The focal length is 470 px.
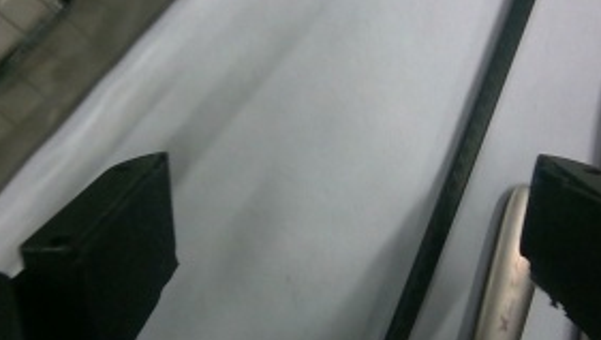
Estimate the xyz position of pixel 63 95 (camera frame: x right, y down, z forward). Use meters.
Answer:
(-0.061, -0.019, 0.119)

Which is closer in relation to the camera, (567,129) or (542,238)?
(542,238)

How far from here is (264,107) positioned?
0.424 ft

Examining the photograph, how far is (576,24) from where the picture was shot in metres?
0.133

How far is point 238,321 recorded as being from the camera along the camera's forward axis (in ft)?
0.387

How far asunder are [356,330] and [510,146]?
64mm

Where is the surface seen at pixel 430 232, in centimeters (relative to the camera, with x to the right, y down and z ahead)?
(3.4, 1.6, 12.1)

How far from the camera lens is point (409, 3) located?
13.5 centimetres

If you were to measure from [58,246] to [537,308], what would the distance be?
0.111 metres

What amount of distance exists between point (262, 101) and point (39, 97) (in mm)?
55

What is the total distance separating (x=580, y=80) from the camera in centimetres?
13.0

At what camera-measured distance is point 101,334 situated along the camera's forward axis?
6.8 cm

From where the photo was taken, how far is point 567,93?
0.129 m

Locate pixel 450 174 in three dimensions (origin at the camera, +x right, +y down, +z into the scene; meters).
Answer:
(0.040, 0.001, 0.124)

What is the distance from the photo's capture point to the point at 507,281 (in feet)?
0.383

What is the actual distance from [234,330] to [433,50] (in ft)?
0.307

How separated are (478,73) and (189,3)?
86 millimetres

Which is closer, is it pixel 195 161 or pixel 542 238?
pixel 542 238

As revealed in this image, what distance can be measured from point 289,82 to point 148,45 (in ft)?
0.138

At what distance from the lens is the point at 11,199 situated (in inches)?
4.89
